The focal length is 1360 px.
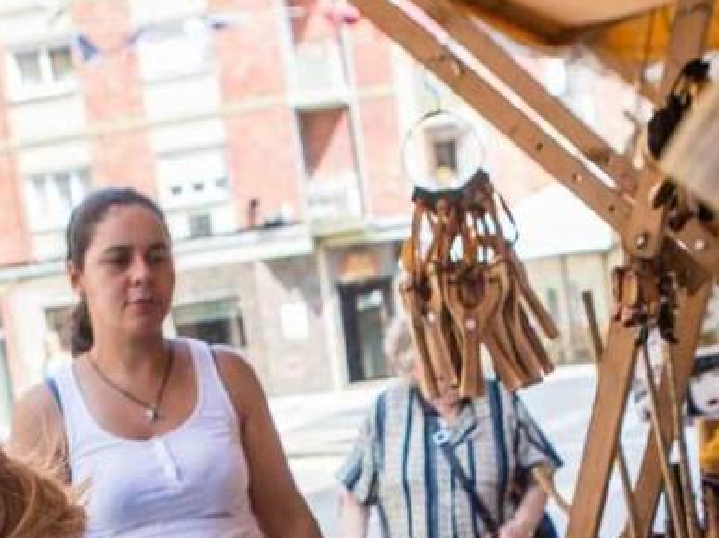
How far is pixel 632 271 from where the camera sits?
7.42ft

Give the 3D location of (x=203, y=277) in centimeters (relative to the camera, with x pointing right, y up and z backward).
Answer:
(-278, -15, -2443)

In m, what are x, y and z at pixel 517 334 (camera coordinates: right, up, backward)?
(0.33, -0.14, -2.81)

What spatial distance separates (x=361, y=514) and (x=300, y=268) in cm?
2096

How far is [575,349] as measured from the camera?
84.2ft

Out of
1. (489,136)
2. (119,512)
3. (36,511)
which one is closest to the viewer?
(36,511)

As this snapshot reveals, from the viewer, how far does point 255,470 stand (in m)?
2.54

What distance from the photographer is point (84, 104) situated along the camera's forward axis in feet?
77.7

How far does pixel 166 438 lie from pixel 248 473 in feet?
0.65

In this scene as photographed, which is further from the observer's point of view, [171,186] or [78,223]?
[171,186]

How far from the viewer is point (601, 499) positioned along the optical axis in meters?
2.25

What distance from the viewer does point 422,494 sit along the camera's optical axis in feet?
10.4

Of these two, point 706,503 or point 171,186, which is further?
point 171,186

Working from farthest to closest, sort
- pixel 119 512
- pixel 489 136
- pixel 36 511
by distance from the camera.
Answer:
pixel 489 136
pixel 119 512
pixel 36 511

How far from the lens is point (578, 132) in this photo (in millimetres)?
2537

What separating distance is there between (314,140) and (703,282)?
22.1 m

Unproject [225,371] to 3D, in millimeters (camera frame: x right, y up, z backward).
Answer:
(-247, -191, -2522)

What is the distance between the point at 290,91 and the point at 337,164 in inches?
65.6

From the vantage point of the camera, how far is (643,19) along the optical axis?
461cm

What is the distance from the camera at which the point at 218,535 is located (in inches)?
93.4

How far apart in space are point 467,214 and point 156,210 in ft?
2.32

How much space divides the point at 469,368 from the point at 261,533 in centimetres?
58

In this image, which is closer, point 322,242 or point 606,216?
point 606,216
